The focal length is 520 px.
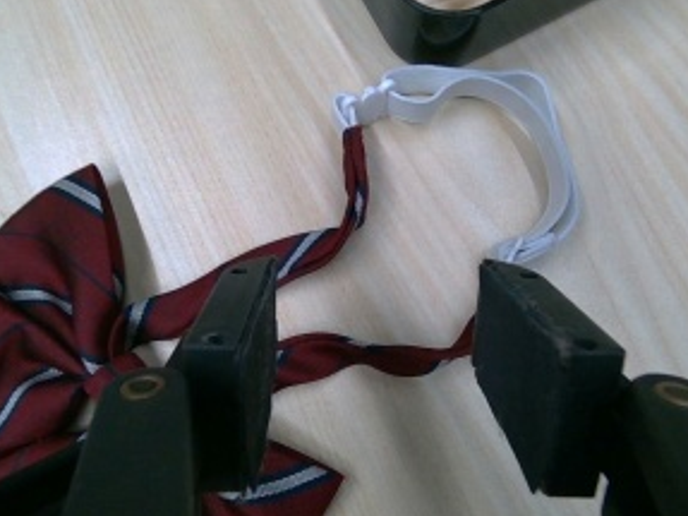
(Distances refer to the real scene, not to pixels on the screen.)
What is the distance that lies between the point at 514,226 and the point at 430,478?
7.8 centimetres

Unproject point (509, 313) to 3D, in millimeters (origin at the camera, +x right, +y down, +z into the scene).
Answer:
(27, 9, 88)

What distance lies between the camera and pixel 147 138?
16.6 cm

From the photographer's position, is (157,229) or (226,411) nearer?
(226,411)

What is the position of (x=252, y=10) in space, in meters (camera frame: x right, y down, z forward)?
(-0.030, -0.082, 0.172)

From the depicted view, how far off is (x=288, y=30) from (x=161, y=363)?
4.49 inches

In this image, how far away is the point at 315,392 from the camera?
15.2 cm

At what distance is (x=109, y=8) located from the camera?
17.3 cm

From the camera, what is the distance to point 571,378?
0.232ft

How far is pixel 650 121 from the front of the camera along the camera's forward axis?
0.534ft

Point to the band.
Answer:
(370, 358)

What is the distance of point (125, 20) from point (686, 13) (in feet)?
0.597

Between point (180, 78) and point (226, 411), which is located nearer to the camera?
point (226, 411)

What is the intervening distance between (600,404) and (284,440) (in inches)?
3.95

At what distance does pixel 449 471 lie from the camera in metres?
0.148

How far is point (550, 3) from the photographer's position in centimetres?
15.4

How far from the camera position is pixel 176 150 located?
6.50 inches
